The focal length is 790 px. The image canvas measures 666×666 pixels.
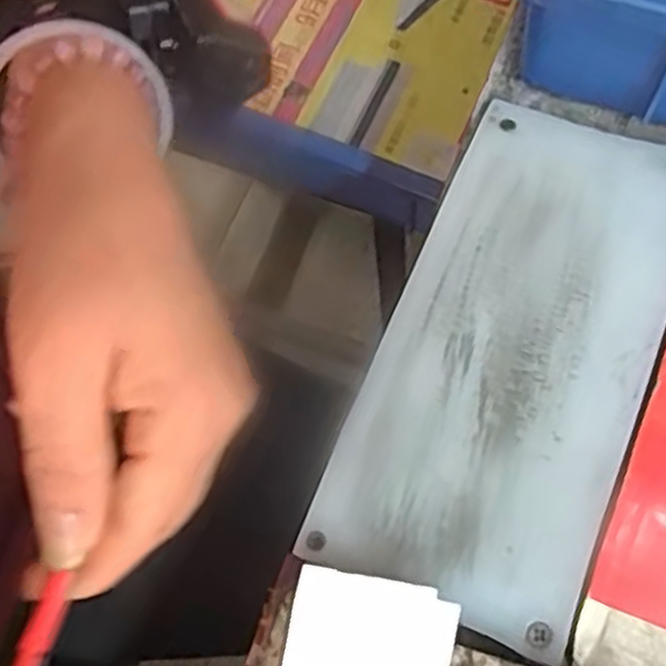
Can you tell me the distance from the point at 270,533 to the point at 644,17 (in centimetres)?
85.1

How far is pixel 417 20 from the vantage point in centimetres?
56.6

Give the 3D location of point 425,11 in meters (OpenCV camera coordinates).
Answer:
(0.066, -0.228, 0.570)

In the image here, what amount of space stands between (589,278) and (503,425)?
0.218 ft

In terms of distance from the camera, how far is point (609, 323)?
0.935ft

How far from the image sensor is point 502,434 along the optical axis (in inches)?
10.74

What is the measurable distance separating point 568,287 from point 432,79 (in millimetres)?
304

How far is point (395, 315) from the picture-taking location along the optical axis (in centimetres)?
29.4

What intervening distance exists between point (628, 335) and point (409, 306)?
81 mm

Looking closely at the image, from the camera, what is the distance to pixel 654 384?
0.28m

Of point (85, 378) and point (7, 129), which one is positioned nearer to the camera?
point (85, 378)

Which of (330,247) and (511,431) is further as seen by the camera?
(330,247)

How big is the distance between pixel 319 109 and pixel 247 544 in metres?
0.63

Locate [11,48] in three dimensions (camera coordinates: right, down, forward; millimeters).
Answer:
(-105, -93, 267)

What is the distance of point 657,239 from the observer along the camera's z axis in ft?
0.98

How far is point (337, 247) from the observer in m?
1.04

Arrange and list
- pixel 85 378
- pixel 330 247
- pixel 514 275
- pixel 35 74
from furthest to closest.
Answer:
pixel 330 247 > pixel 514 275 > pixel 35 74 > pixel 85 378

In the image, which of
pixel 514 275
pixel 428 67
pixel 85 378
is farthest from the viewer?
pixel 428 67

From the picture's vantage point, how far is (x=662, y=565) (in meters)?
0.26

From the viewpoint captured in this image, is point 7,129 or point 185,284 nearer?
point 185,284

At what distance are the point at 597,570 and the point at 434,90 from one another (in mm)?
380

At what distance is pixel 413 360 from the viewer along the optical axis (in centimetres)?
28.6

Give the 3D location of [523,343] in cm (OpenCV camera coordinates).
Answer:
(6.9, 0.4, 28.3)
